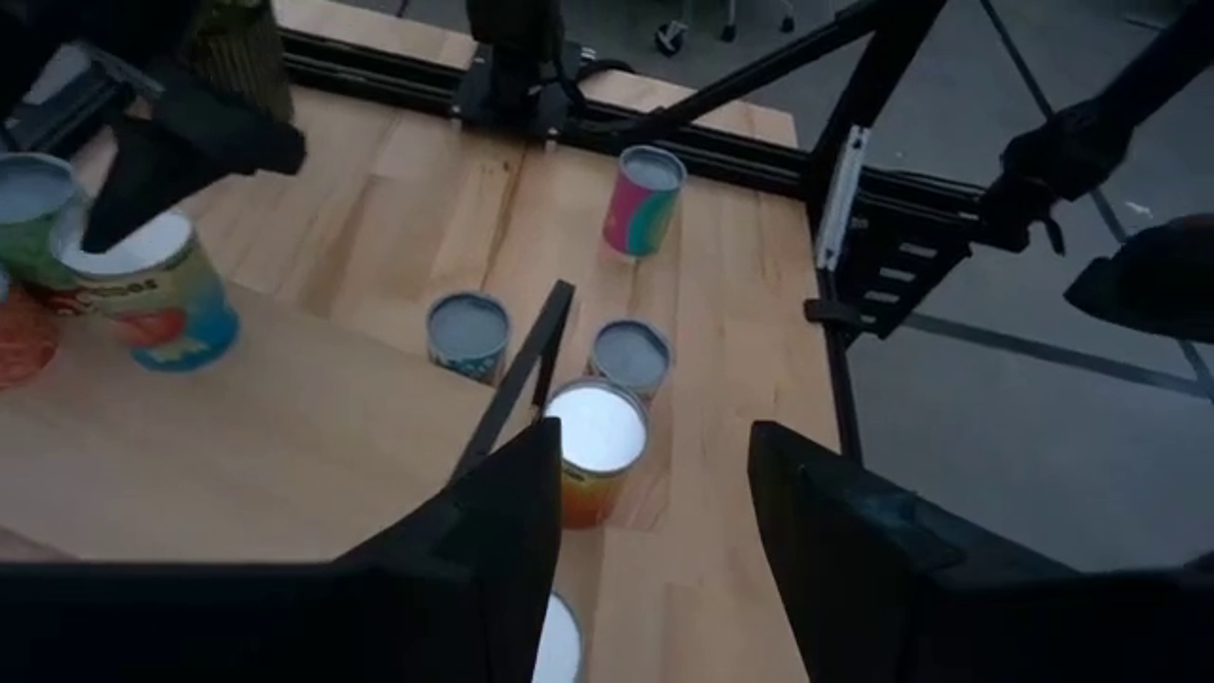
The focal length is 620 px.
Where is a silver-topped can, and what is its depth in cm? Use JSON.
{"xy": [465, 319], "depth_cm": 47.2}
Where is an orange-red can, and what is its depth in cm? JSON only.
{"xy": [31, 329], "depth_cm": 37.7}
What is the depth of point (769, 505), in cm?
9.7
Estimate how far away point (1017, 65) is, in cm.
334.6
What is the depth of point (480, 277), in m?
0.564
